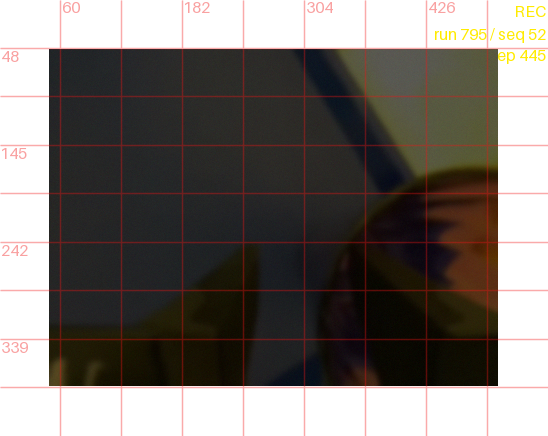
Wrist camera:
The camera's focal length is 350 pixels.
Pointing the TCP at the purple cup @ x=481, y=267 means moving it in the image down.
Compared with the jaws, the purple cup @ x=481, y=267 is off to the right.
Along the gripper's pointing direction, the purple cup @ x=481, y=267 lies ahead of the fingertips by 4.9 inches.
